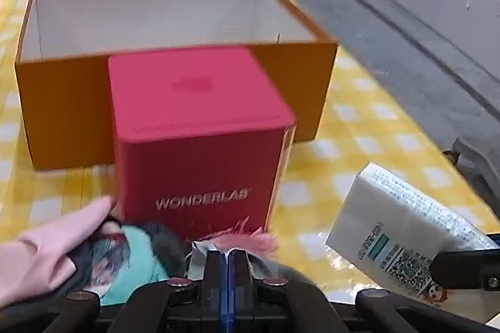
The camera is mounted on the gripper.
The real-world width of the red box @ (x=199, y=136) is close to 11.6cm.
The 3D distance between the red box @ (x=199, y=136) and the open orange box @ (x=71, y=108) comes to 14.9cm.
